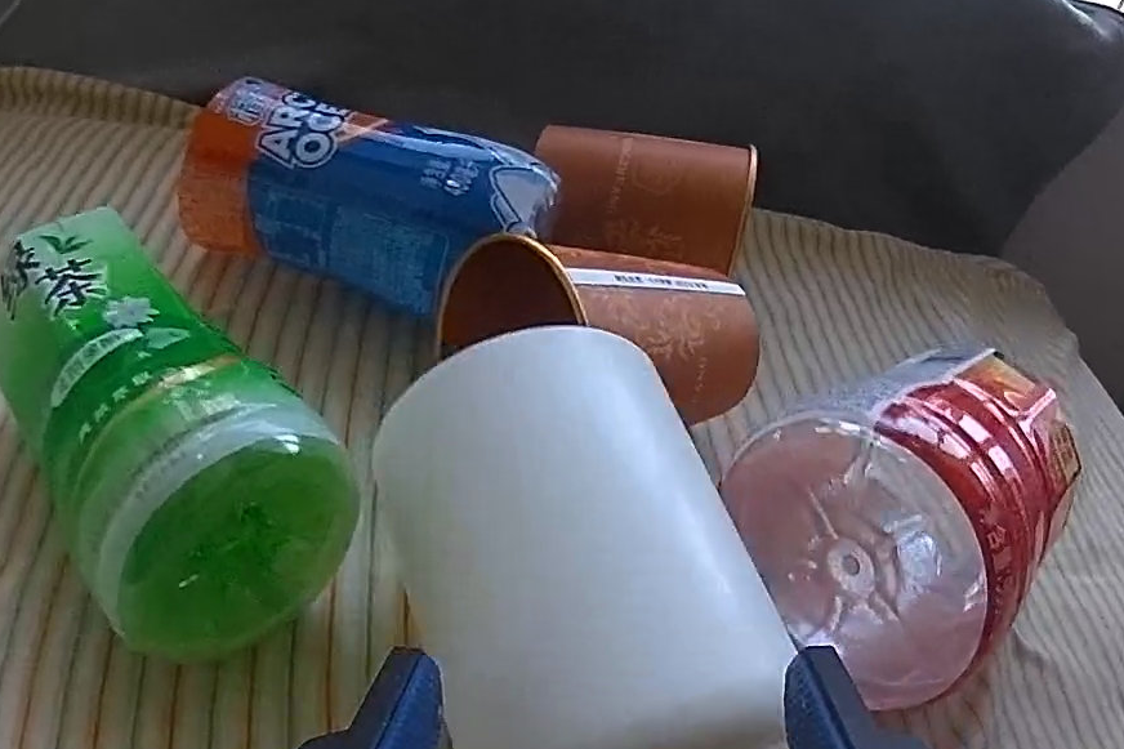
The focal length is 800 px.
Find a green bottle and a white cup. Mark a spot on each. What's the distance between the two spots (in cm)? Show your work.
Green bottle: at (170, 429), depth ≈ 13.1 cm
White cup: at (583, 597), depth ≈ 13.1 cm
Offset across the image ≈ 8.2 cm
Depth offset = 13.1 − 13.1 = 0.0 cm
Distance = √(offset across the image² + depth offset²) = √(8.2² + 0.0²) = 8.2 cm
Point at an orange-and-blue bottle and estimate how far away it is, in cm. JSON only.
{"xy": [364, 204], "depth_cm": 22.8}
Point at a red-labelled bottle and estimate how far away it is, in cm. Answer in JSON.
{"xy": [905, 507], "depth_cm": 16.9}
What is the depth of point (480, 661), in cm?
13.3
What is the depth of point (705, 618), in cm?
13.1
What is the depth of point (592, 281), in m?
0.199
